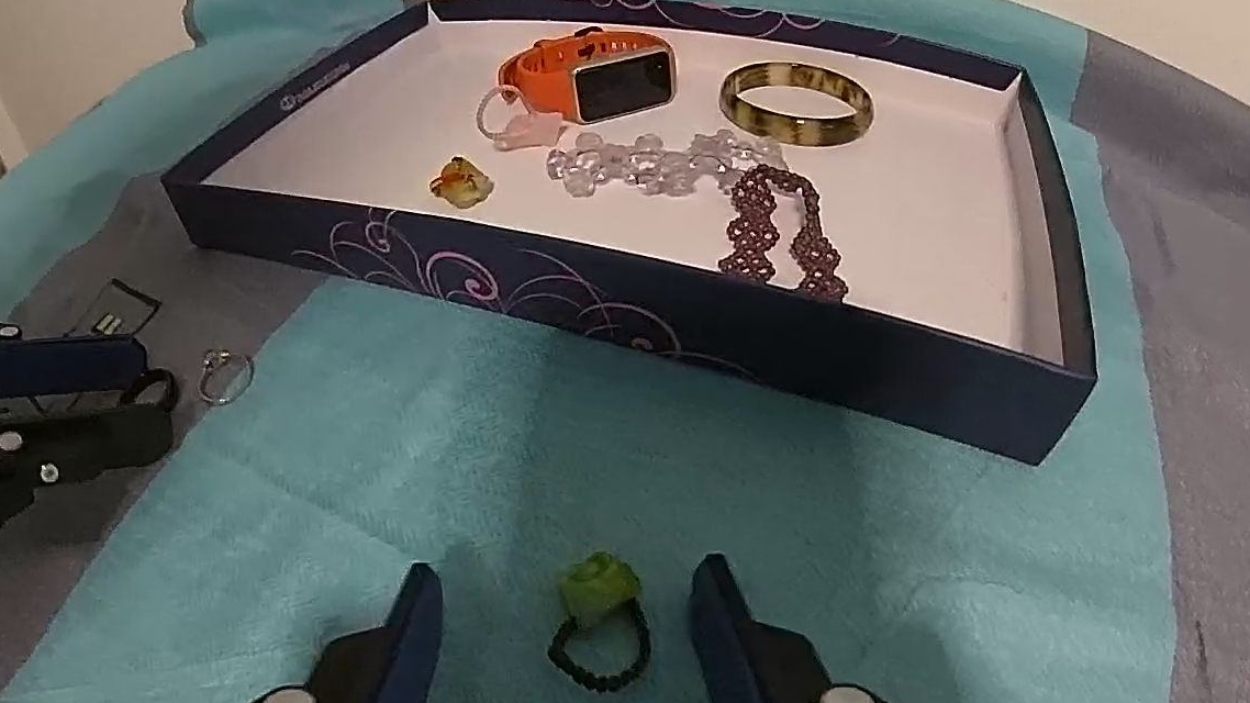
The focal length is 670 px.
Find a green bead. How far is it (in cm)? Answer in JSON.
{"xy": [603, 582], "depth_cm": 12.3}
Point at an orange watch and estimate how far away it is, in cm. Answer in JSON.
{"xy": [591, 76], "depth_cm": 23.1}
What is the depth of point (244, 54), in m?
0.416
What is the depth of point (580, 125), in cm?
24.4
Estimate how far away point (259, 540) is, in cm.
14.6
